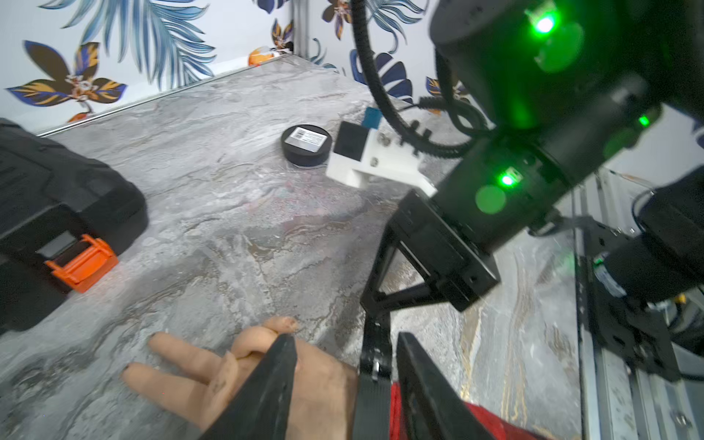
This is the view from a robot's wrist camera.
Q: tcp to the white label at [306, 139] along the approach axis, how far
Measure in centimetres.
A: 33.5 centimetres in the pointing direction.
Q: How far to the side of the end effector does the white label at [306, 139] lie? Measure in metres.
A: My estimate is 0.063 metres to the left.
